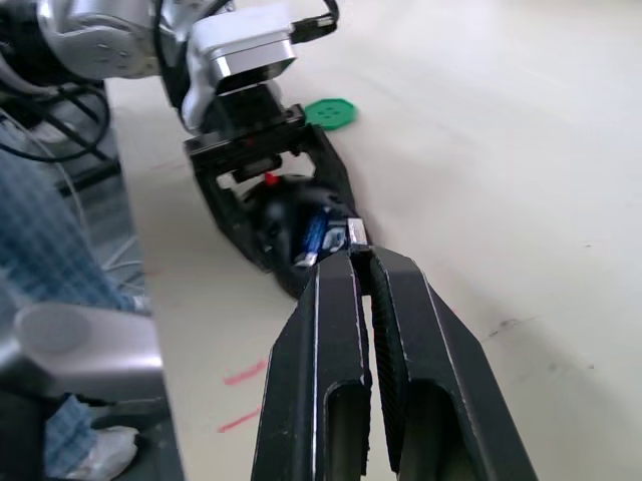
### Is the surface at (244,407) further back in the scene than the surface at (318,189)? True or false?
False

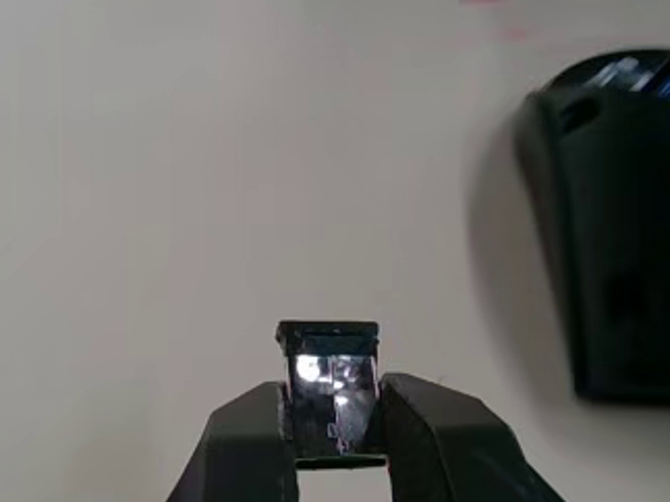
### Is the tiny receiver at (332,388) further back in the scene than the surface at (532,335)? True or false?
False

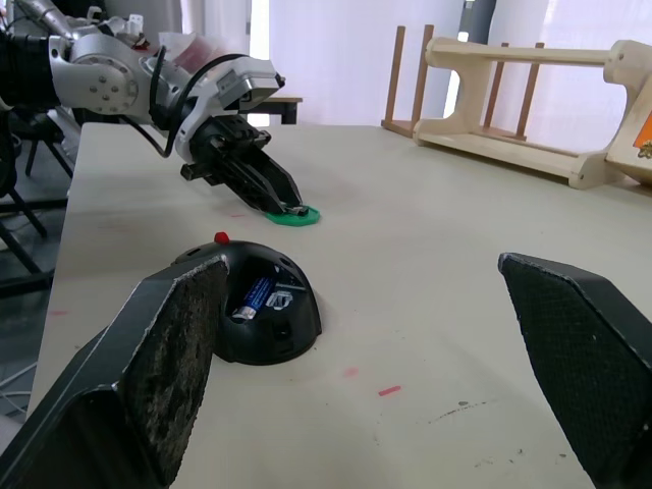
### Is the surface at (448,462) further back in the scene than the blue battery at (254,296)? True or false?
False

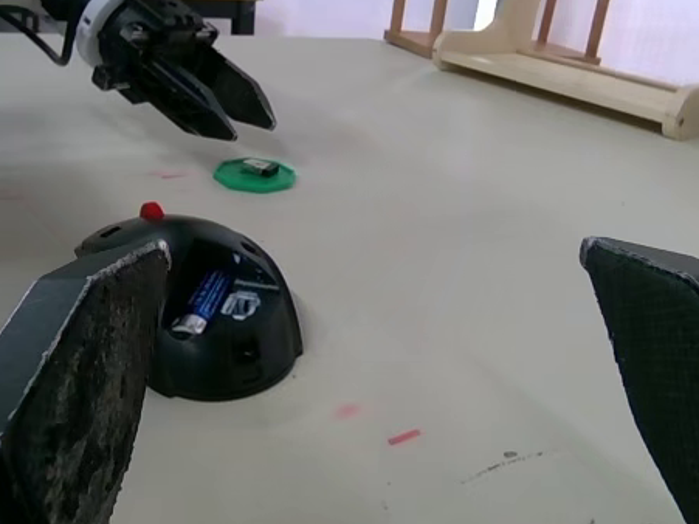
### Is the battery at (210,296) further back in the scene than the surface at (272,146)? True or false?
False

